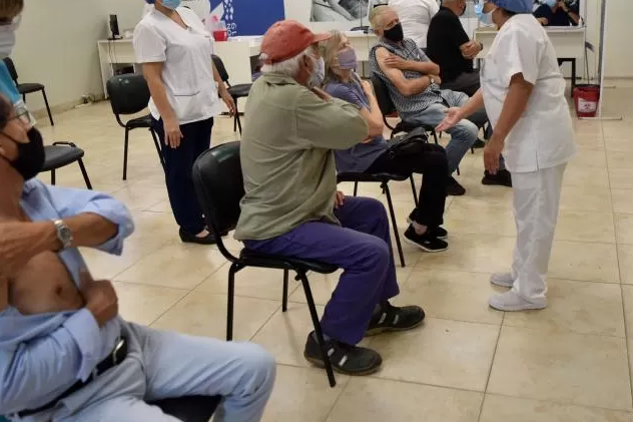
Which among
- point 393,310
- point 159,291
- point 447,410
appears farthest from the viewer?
point 159,291

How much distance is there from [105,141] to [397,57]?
12.2 ft

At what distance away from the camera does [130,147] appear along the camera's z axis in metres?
6.27

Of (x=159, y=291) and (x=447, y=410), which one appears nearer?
(x=447, y=410)

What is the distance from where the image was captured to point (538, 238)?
8.95 ft

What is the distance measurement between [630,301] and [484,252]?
2.60ft

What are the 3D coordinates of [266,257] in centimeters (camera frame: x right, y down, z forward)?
(-17, 16, 236)

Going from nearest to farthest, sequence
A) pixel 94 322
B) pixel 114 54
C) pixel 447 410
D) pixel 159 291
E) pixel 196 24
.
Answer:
1. pixel 94 322
2. pixel 447 410
3. pixel 159 291
4. pixel 196 24
5. pixel 114 54

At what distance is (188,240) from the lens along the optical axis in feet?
12.8

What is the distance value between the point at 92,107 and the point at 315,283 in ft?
20.3

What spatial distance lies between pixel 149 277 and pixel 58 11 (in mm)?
5921

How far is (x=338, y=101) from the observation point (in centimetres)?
227

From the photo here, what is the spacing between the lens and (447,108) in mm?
4062

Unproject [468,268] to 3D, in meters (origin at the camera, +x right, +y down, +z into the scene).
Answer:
(0.75, 0.28, 3.29)

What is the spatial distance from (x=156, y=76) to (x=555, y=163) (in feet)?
6.81

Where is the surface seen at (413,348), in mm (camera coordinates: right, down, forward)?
(378, 532, 2625)

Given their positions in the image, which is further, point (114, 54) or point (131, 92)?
point (114, 54)

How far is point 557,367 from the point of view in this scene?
242cm

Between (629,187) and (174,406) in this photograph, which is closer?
(174,406)

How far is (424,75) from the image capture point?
13.1 feet

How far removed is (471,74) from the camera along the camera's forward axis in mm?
4760

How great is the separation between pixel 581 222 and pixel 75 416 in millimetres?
3104

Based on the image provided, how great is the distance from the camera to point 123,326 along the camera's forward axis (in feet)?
5.38
